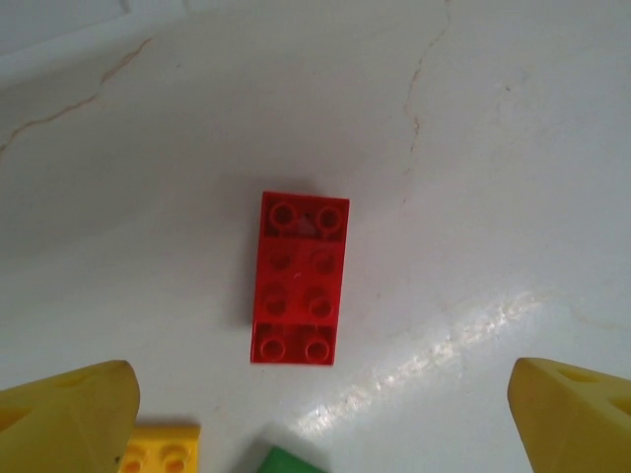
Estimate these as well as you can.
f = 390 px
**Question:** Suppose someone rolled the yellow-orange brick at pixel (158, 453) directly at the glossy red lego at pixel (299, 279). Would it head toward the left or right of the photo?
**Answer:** right

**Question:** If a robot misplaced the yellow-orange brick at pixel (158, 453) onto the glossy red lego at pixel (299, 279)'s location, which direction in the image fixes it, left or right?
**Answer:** left

